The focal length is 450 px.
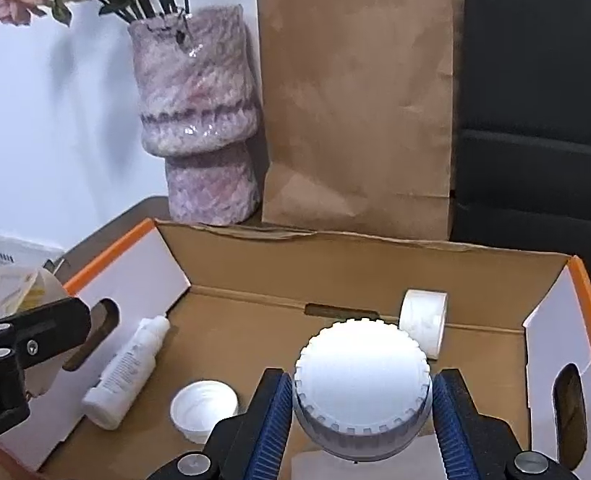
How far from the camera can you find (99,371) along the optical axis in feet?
0.923

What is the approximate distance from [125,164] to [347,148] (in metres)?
0.399

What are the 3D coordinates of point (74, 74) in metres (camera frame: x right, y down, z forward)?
(-0.364, -0.267, 0.622)

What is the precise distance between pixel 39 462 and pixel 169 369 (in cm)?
11.7

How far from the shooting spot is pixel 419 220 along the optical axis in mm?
403

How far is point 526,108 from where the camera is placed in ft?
0.960

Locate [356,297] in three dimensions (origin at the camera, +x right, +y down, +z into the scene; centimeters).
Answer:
(4.5, 4.2, 32.4)

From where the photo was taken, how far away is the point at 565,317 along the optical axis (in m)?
0.224

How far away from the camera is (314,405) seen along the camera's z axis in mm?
107

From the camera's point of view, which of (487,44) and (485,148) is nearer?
(487,44)

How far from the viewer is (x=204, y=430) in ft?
0.762

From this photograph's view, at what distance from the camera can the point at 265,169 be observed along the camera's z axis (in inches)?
20.31

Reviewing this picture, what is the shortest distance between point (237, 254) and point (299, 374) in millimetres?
238

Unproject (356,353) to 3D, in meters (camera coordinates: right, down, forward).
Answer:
(0.016, 0.031, 0.118)

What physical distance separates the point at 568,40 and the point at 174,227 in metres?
0.339

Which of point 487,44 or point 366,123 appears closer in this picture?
point 487,44

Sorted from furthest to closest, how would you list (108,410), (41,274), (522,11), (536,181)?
(536,181) > (522,11) > (108,410) > (41,274)

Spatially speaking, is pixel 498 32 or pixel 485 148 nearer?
pixel 498 32

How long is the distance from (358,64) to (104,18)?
0.417 meters

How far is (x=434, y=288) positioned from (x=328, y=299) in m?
0.082

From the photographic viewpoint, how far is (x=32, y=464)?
21.6 centimetres

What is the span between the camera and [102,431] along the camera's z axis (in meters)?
0.251

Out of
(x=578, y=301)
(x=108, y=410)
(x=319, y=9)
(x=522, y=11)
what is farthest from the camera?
(x=319, y=9)
